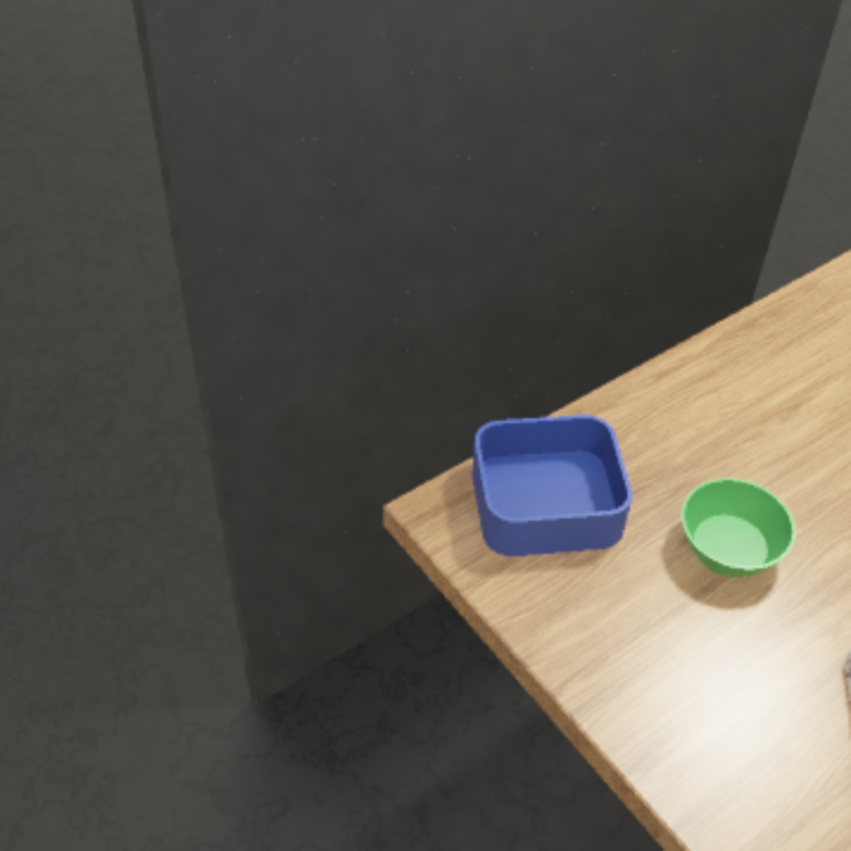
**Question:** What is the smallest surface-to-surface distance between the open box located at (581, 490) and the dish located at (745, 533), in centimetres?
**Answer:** 4.1

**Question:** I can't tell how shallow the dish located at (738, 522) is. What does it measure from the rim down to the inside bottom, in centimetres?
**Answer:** 2.9

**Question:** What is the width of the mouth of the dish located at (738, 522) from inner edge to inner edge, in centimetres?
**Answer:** 8.5

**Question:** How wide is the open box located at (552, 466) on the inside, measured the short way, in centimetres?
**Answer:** 9.8

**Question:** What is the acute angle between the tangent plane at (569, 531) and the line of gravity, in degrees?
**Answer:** 0

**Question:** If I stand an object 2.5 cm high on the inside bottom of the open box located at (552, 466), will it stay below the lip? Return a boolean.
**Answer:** True

